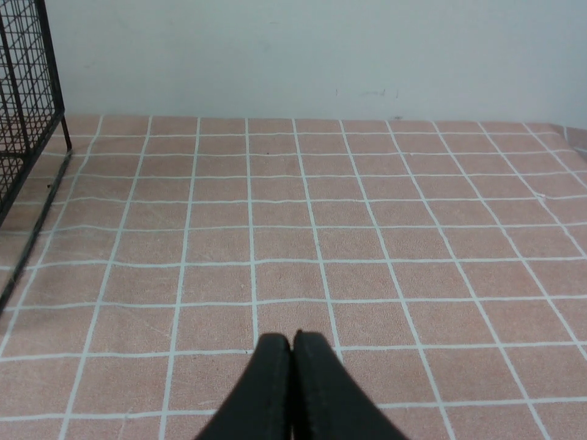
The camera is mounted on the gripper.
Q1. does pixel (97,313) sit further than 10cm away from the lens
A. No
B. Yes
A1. B

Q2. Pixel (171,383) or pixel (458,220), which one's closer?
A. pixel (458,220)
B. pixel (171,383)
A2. B

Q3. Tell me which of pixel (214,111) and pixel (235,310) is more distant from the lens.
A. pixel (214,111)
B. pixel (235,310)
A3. A

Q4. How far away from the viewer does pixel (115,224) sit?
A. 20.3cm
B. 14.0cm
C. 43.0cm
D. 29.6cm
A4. C

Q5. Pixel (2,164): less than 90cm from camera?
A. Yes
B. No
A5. A

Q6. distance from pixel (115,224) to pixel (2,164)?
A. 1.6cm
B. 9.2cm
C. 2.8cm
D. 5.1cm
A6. B

